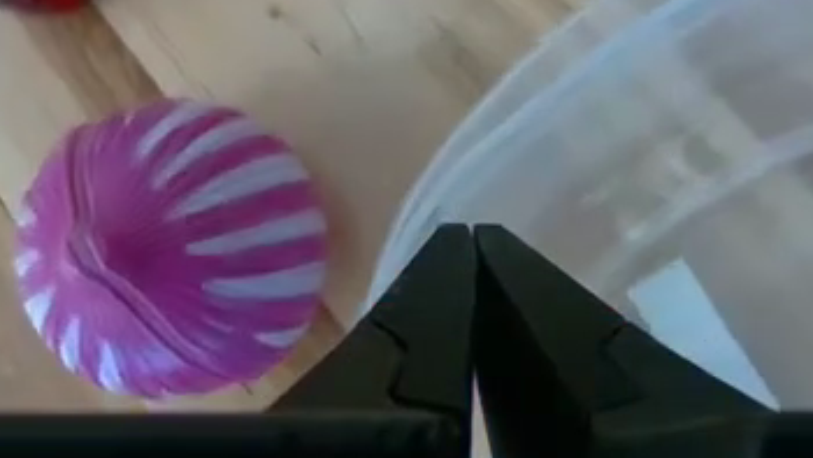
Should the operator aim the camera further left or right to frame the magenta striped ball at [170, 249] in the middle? left
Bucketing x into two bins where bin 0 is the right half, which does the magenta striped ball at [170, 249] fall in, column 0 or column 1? column 1
